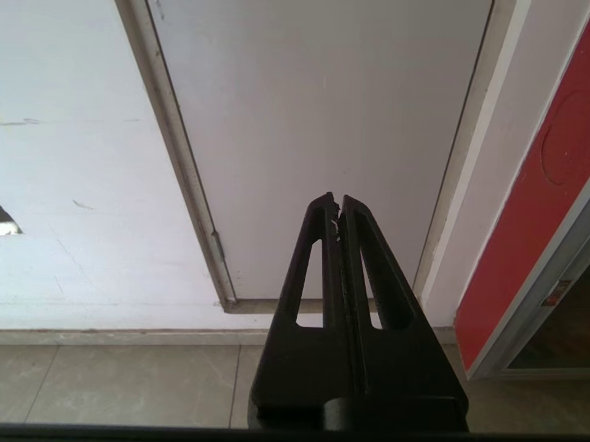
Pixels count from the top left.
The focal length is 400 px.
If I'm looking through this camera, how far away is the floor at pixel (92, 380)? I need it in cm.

approx. 122.8 cm

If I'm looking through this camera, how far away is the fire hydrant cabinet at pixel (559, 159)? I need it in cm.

approx. 62.2 cm

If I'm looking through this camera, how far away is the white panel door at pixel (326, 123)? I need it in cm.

approx. 73.0 cm

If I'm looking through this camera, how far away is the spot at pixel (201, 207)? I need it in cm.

approx. 89.7 cm

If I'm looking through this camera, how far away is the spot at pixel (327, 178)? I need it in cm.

approx. 82.5 cm

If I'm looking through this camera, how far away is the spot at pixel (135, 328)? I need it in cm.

approx. 124.3 cm

